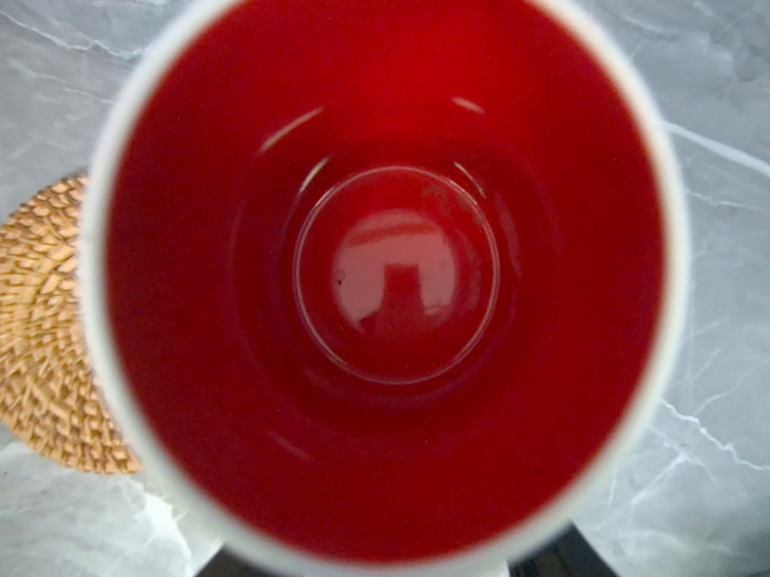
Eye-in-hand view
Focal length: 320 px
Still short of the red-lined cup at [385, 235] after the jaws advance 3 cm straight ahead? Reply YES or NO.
YES
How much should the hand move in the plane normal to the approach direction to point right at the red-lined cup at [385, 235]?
left by 0.8 cm, then up by 4.5 cm
